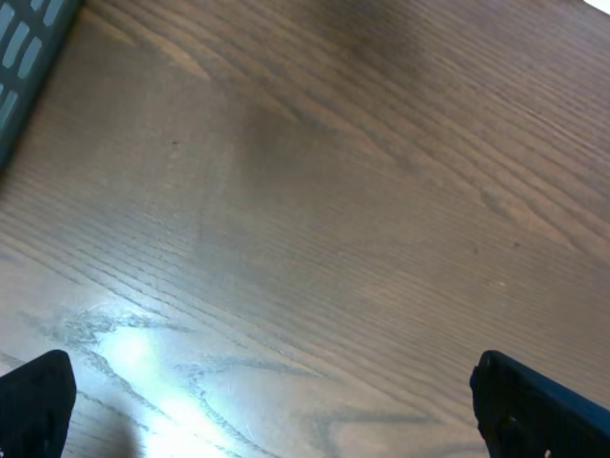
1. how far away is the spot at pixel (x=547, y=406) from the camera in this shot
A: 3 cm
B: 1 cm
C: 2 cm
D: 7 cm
D
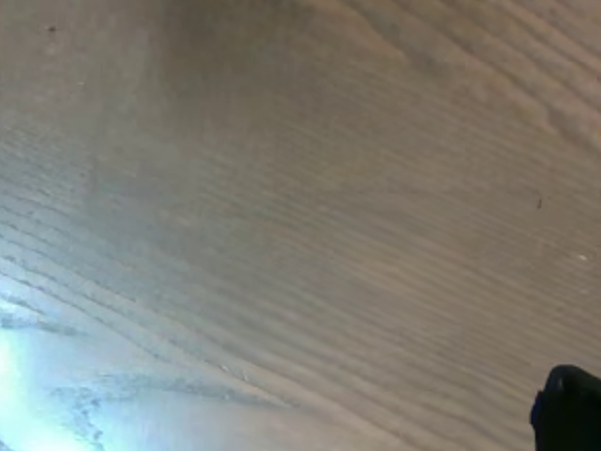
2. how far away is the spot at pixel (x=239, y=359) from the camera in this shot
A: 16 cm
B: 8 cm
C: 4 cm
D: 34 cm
D
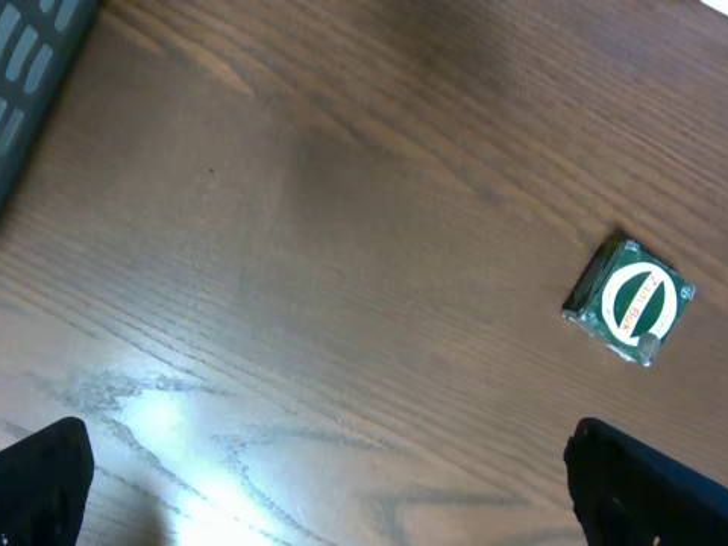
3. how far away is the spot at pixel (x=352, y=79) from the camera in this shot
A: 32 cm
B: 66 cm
A
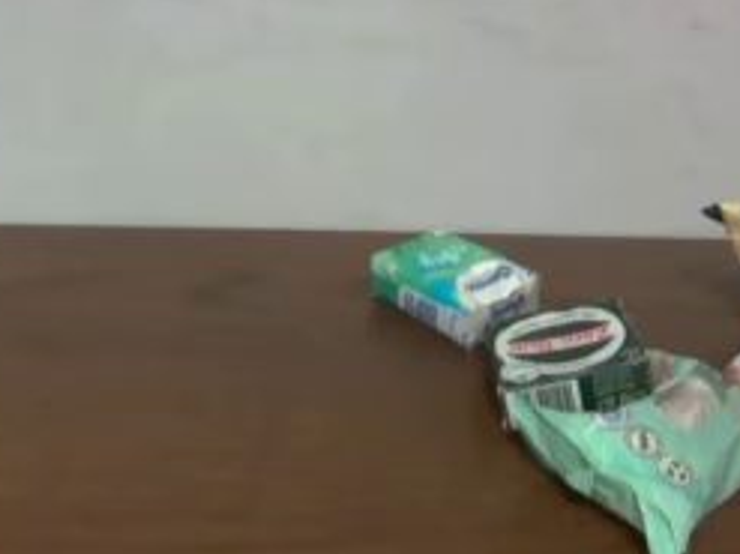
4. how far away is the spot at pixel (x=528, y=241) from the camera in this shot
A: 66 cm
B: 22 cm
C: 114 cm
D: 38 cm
A
